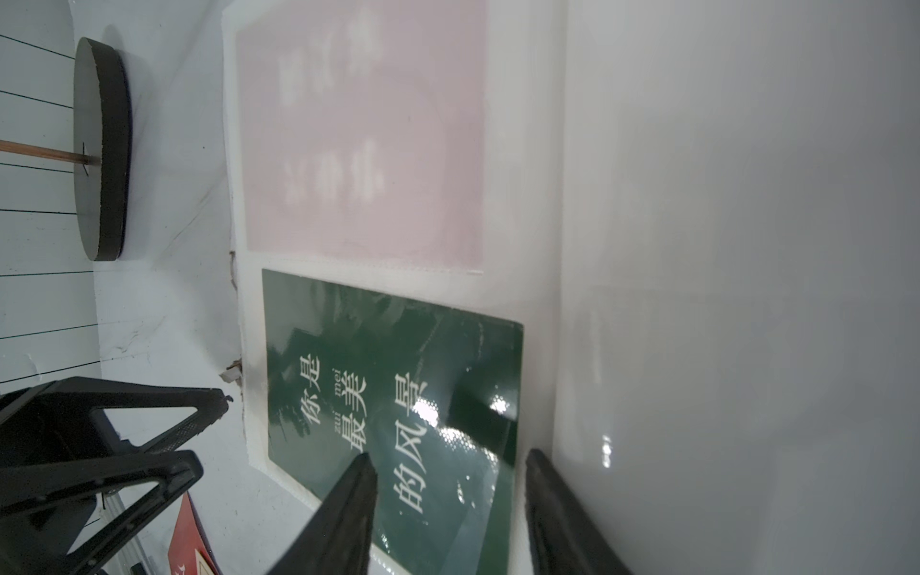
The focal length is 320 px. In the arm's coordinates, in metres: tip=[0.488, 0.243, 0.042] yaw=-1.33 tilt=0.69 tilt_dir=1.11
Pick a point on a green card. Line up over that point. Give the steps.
Green card: pixel (394, 376)
Where the gripper would land: (463, 457)
Gap right in the image ≈ -0.028 m
Gap up in the image ≈ 0.020 m
Image right, in the arm's axes = (cos(yaw), sin(yaw)) = (cos(-1.33), sin(-1.33)) = (0.238, -0.971)
Image up, in the arm's axes = (-sin(yaw), cos(yaw)) = (0.971, 0.238)
Move = gap right · image right + gap up · image up = -0.028 · (0.238, -0.971) + 0.020 · (0.971, 0.238) = (0.013, 0.032) m
Target = tip + move = (0.488, 0.243) + (0.013, 0.032) = (0.501, 0.275) m
Length of the move = √(0.013² + 0.032²) = 0.035 m
Lined up before the move (within 0.02 m)? 0.035 ≥ 0.02, so no
